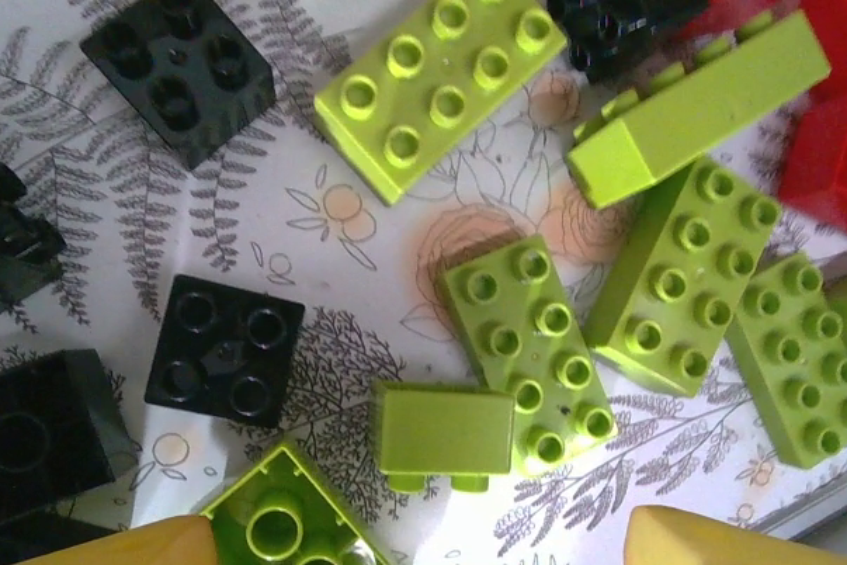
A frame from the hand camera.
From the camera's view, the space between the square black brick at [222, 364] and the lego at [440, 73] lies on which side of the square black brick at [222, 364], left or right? right
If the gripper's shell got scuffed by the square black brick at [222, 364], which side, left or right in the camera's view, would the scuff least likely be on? right
